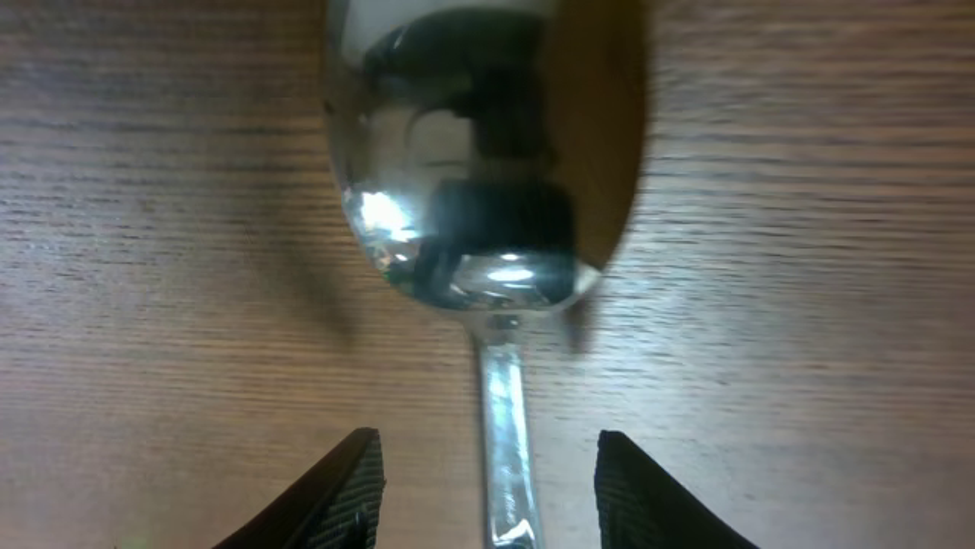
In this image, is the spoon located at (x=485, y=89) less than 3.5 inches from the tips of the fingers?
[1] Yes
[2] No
[1] Yes
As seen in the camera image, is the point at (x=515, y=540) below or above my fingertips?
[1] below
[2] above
[1] below
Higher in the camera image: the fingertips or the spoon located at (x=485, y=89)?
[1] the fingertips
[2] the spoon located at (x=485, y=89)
[2] the spoon located at (x=485, y=89)
